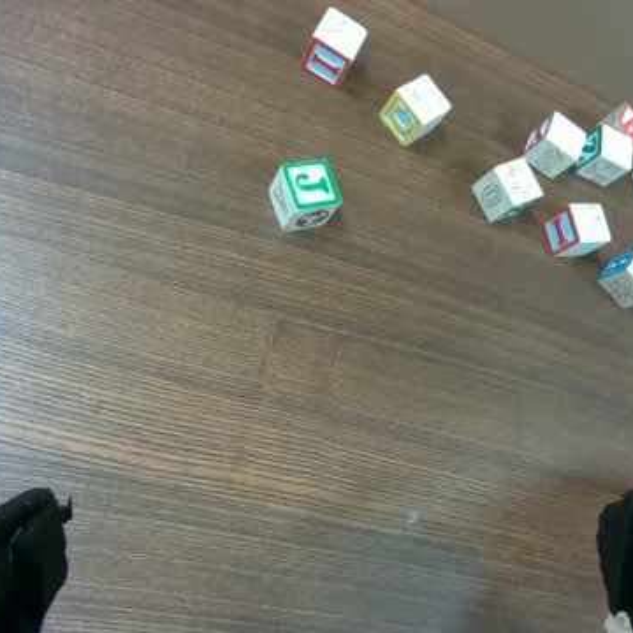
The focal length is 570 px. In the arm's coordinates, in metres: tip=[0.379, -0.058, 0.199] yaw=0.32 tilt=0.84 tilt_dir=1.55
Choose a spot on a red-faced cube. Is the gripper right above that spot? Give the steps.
Red-faced cube: pixel (340, 34)
Where the gripper would land: (190, 510)
Offset right in the image ~ 0.061 m
Offset up in the image ~ 0.290 m
Image right, in the arm's axes = (cos(yaw), sin(yaw)) = (cos(0.32), sin(0.32)) = (0.949, 0.315)
Image up, in the arm's axes = (-sin(yaw), cos(yaw)) = (-0.315, 0.949)
Move = offset right * image right + offset up * image up = 0.061 * (0.949, 0.315) + 0.290 * (-0.315, 0.949) = (-0.033, 0.294) m
Target = tip + move = (0.379, -0.058) + (-0.033, 0.294) = (0.346, 0.236) m
Length of the move = sqrt((-0.033)**2 + 0.294**2) = 0.296 m
Lined up (within 0.02 m)? 0.296 >= 0.02, so no
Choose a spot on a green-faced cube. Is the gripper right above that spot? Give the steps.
Green-faced cube: pixel (305, 194)
Where the gripper would land: (190, 510)
Offset right in the image ~ 0.043 m
Offset up in the image ~ 0.170 m
Image right, in the arm's axes = (cos(yaw), sin(yaw)) = (cos(0.32), sin(0.32)) = (0.949, 0.315)
Image up, in the arm's axes = (-sin(yaw), cos(yaw)) = (-0.315, 0.949)
Move = offset right * image right + offset up * image up = 0.043 * (0.949, 0.315) + 0.170 * (-0.315, 0.949) = (-0.013, 0.175) m
Target = tip + move = (0.379, -0.058) + (-0.013, 0.175) = (0.366, 0.117) m
Length of the move = sqrt((-0.013)**2 + 0.175**2) = 0.175 m
Lined up (within 0.02 m)? 0.175 >= 0.02, so no
